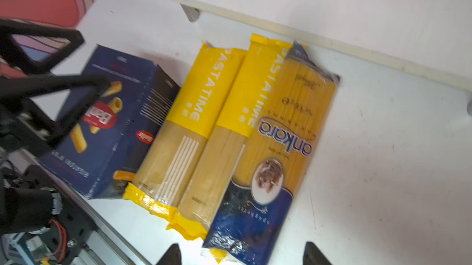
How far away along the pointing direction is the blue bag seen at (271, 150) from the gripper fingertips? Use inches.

6.6 in

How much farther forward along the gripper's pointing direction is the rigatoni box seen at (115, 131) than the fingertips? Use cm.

20.1 cm

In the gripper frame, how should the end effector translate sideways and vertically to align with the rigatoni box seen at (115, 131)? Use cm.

left: 16.9 cm and down: 3.7 cm

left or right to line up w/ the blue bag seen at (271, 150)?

right

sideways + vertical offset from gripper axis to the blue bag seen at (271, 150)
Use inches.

right: 1.8 in and down: 1.9 in

